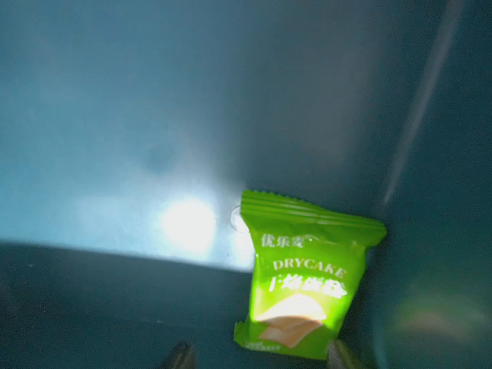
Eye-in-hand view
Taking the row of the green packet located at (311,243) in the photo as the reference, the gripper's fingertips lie below it.
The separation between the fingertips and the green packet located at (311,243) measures 4 cm.
